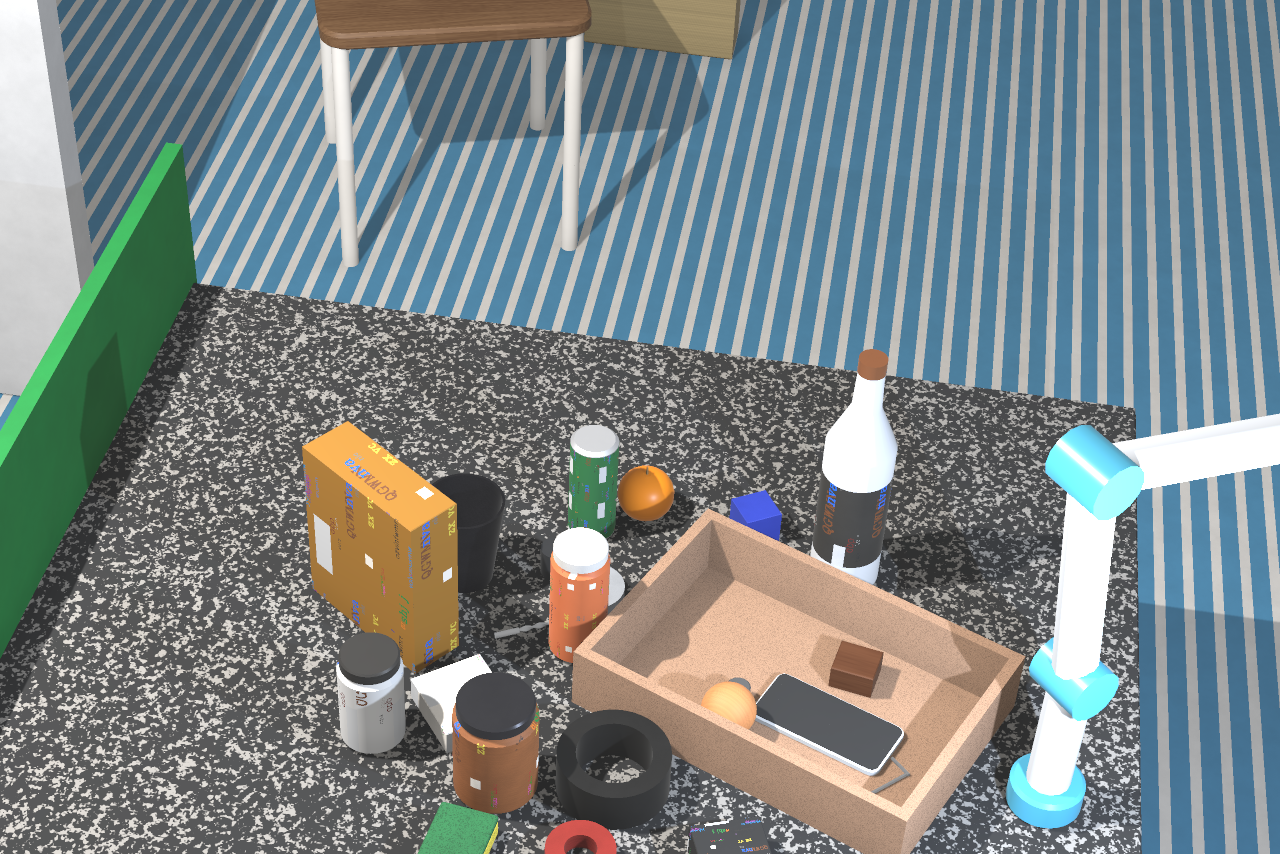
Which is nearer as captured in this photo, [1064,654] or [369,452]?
[1064,654]

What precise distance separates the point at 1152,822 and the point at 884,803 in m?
0.996

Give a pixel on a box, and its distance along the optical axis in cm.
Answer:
[382,544], 225.9 cm

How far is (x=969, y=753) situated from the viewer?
2.243 meters

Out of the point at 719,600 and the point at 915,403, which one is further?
the point at 915,403

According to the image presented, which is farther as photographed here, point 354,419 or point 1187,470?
point 354,419

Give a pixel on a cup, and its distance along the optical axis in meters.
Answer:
[475,526], 2.353 meters

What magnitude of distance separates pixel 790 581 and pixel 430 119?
2025 mm

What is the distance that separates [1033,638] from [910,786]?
10.31 inches

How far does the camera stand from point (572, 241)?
3906 millimetres

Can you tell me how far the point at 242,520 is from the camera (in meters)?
2.500

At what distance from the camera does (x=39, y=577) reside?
2412 millimetres

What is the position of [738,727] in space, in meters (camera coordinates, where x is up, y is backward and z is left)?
(-0.294, -2.202, -0.096)

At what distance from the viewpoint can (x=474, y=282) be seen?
383.8 cm

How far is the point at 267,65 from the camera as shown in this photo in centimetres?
432.8

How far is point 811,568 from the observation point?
93.68 inches

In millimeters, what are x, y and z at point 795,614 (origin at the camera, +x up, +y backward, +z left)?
(-202, -2423, -168)

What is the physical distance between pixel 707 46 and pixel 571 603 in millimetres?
2310

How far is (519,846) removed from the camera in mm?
2174
